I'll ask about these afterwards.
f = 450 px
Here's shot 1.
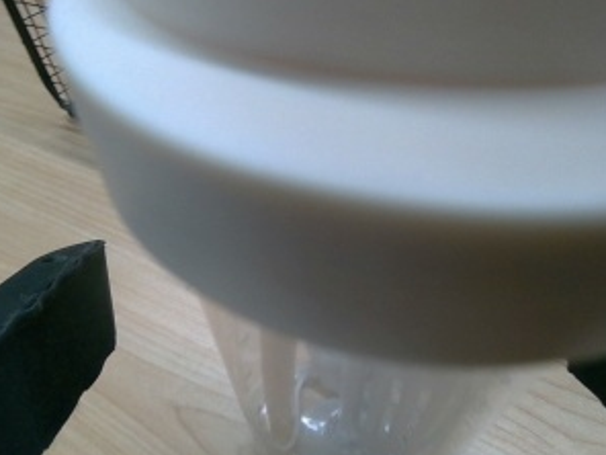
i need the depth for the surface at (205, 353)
about 7.7in
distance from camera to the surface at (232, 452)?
about 6.7in
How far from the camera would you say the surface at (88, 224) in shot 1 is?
about 9.7in
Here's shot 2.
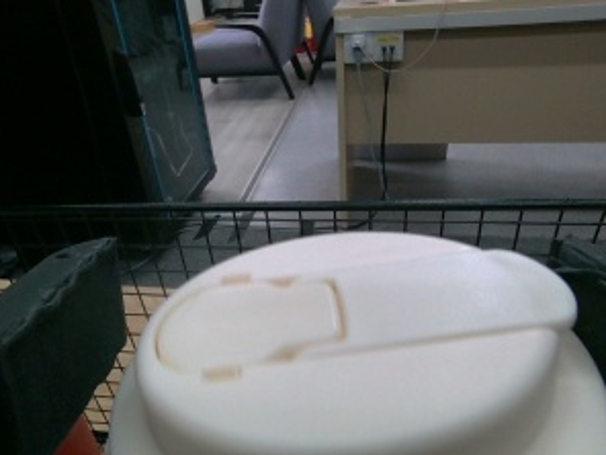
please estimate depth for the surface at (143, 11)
about 53.8in
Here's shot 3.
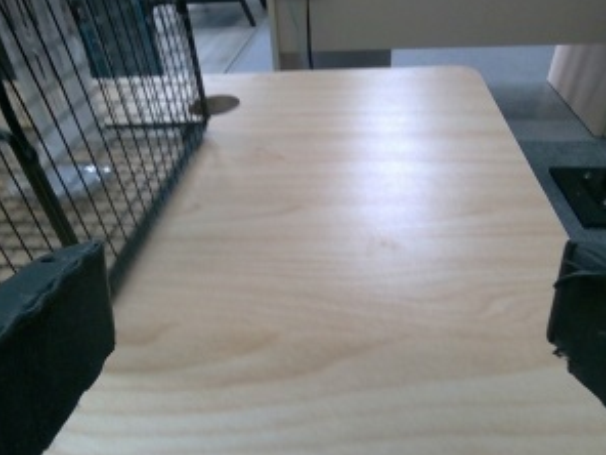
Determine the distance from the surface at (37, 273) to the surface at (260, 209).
about 8.3in
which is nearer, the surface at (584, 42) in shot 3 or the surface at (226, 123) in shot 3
the surface at (226, 123) in shot 3
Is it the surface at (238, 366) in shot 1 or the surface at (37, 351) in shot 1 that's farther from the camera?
the surface at (238, 366) in shot 1
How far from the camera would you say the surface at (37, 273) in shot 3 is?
about 2.8in
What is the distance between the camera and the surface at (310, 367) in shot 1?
about 7.5in
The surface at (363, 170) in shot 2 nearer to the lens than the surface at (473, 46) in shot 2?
no
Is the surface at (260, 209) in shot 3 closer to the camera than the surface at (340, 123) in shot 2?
yes
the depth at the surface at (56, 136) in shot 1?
about 11.9in
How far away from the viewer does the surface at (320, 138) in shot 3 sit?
about 13.9in
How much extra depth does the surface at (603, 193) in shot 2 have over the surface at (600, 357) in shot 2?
about 65.9in
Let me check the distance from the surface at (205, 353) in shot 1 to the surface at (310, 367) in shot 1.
about 1.8in
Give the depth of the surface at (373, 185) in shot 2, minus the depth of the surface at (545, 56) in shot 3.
-19.1in
